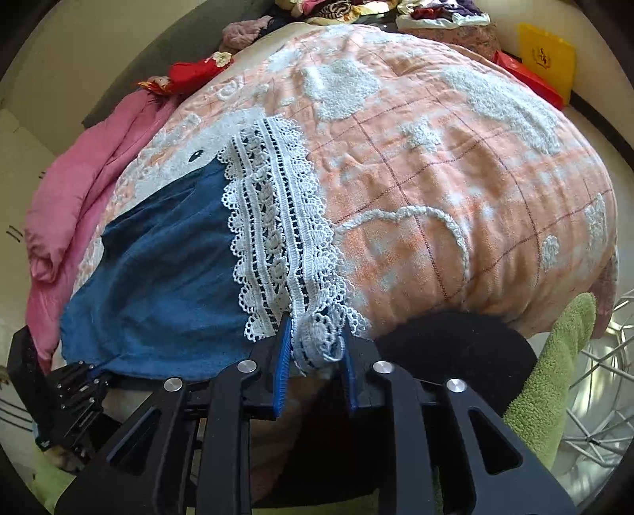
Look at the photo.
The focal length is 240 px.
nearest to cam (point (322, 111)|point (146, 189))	point (322, 111)
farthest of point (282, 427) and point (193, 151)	point (193, 151)
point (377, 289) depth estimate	5.2 inches
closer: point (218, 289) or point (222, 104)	point (218, 289)
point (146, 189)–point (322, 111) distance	13.9 inches
